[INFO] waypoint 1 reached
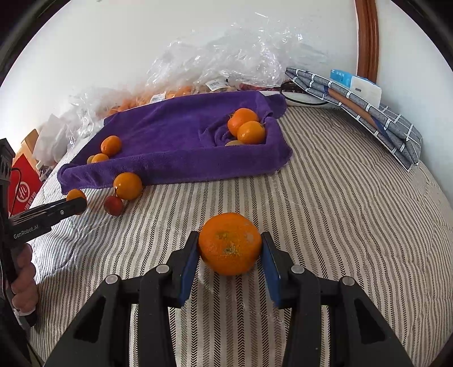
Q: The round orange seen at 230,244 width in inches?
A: ~1.6 in
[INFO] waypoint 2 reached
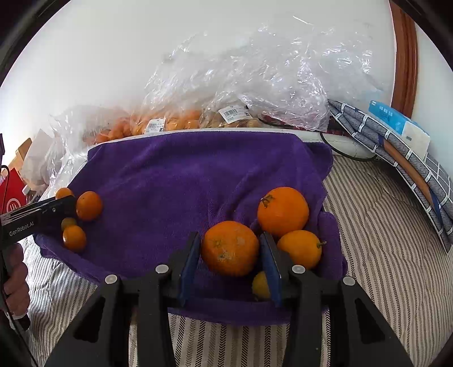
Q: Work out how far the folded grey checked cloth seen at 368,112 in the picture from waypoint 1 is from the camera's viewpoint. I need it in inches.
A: ~7.8 in
